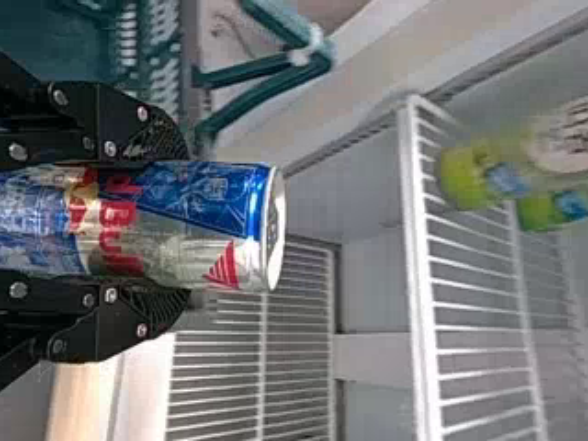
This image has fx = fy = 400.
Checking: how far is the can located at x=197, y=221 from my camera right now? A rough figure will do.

15 cm

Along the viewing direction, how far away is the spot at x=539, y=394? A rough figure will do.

35 cm

